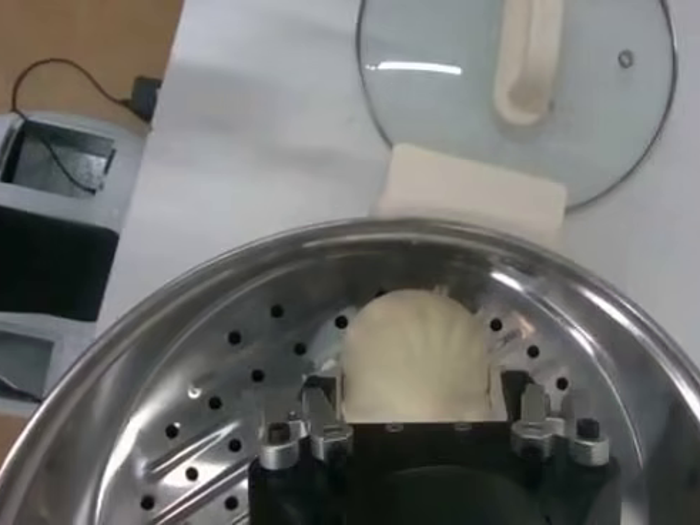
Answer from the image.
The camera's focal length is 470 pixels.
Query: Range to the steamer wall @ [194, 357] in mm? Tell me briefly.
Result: Somewhere near 256 millimetres.
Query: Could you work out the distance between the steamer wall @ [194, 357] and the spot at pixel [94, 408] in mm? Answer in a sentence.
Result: My estimate is 56 millimetres.
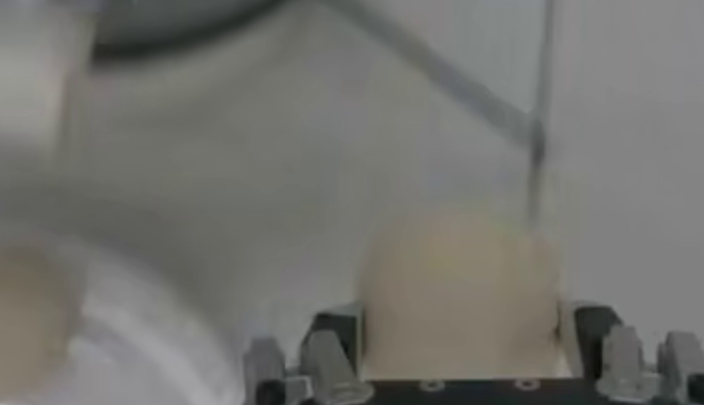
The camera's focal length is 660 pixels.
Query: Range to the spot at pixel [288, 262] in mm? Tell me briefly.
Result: Somewhere near 440 millimetres.
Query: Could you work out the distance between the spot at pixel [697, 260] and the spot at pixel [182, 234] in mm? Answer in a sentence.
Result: My estimate is 389 millimetres.
